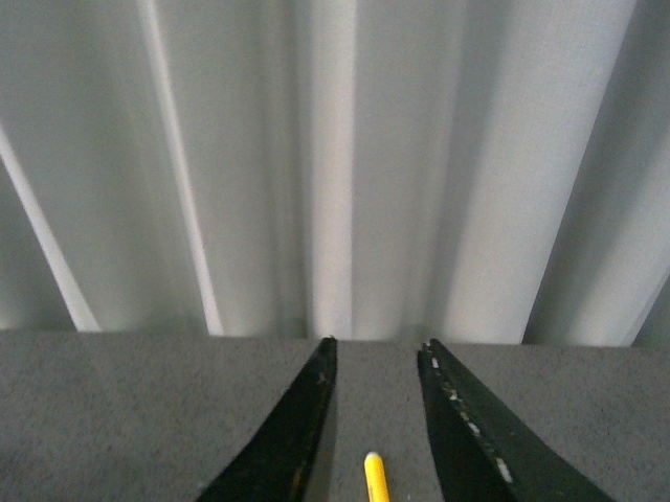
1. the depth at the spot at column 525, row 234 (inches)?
16.6in
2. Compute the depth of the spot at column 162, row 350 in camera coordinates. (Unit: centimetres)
50.3cm
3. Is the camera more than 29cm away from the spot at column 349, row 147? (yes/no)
yes
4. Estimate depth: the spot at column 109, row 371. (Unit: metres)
0.474m
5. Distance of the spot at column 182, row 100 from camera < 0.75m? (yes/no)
yes
